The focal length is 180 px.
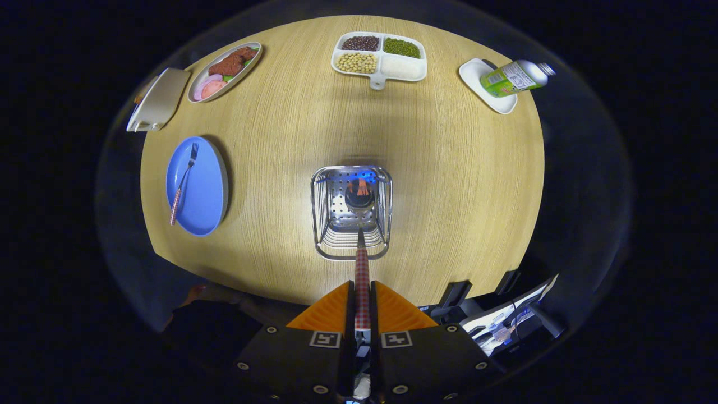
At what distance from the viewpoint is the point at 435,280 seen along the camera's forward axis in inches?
11.99

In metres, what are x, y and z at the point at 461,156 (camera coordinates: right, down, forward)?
(0.151, -0.094, 0.246)

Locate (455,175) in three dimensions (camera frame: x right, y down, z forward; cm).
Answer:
(14.1, -5.9, 25.4)

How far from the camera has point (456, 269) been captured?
0.984 feet

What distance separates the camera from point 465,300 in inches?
25.96

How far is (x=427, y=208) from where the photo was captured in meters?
0.267

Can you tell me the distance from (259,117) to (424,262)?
39.0 cm

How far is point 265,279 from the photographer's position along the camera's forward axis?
30.1cm

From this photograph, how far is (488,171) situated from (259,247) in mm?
423

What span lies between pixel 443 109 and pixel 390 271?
316 mm

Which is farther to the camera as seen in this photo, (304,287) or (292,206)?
(304,287)

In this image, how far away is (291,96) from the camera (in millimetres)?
217

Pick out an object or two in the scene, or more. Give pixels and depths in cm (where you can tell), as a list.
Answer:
- spoon [361,264]: 15.1 cm
- wire cutlery holder [351,212]
- round wooden table [449,168]: 25.1 cm
- beige tray [160,97]
- blue plate [204,196]
- small white dish [477,76]

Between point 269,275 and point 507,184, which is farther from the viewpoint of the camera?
point 269,275

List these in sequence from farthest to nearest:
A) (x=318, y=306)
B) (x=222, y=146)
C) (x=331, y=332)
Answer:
(x=222, y=146)
(x=318, y=306)
(x=331, y=332)

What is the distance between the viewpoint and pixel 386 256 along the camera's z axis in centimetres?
28.8

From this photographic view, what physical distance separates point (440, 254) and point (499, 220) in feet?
0.455

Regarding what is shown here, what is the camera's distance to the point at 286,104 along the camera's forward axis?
221 millimetres
